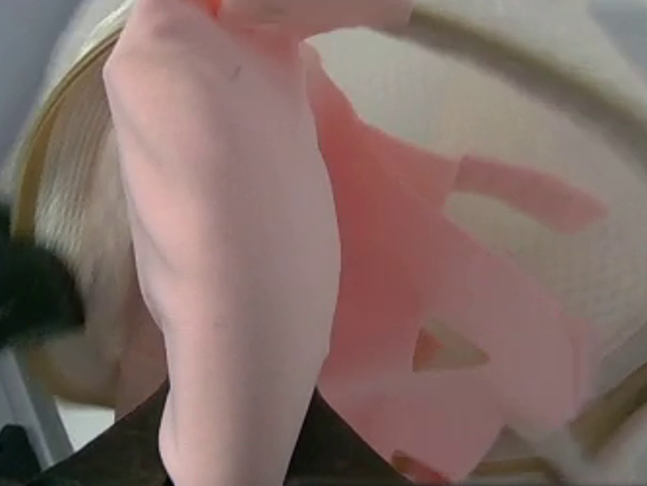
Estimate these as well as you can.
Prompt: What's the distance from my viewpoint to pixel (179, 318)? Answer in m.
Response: About 0.076 m.

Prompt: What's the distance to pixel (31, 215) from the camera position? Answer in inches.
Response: About 4.5 in.

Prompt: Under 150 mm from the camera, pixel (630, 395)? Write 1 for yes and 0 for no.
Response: 0

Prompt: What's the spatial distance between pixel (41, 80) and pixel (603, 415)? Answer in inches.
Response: About 18.3 in.

